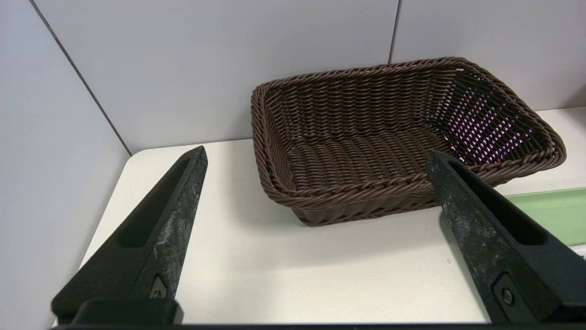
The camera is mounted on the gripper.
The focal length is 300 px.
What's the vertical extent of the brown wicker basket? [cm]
around 10.5 centimetres
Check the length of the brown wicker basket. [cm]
around 29.6 centimetres
